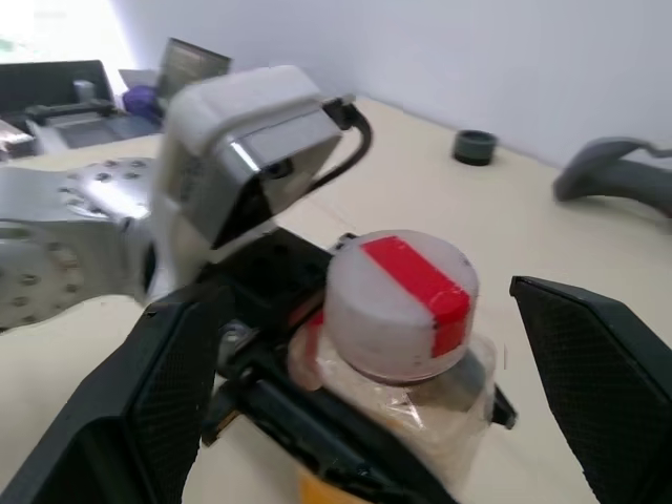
Looking through the camera, the surface at 151,359 is about 6.4 centimetres away.
In this photo, of the surface at 156,435 and the cap at 398,300, the more distant one is the cap at 398,300.
In camera coordinates, the surface at 159,357 has a depth of 6.5 centimetres.
